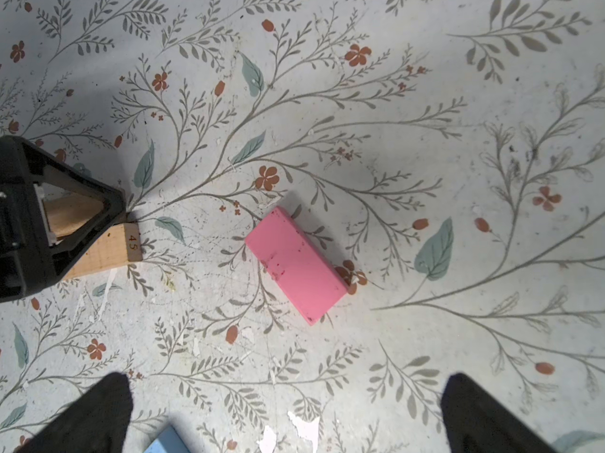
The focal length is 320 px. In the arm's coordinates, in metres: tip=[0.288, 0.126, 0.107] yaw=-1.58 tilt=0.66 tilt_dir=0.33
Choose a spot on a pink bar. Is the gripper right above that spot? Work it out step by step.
Pink bar: pixel (305, 277)
Where the gripper would land: (326, 324)
Offset right in the picture ≈ -0.008 m
Offset up in the picture ≈ 0.026 m
Picture right, in the arm's axes = (cos(yaw), sin(yaw)) = (cos(-1.58), sin(-1.58)) = (-0.009, -1.000)
Picture up, in the arm's axes = (-sin(yaw), cos(yaw)) = (1.000, -0.009)
Move = offset right * picture right + offset up * picture up = -0.008 * (-0.009, -1.000) + 0.026 * (1.000, -0.009) = (0.026, 0.008) m
Target = tip + move = (0.288, 0.126) + (0.026, 0.008) = (0.314, 0.134) m
Distance to move = sqrt(0.026^2 + 0.008^2) = 0.027 m
Lined up (within 0.02 m)? 0.027 >= 0.02, so no
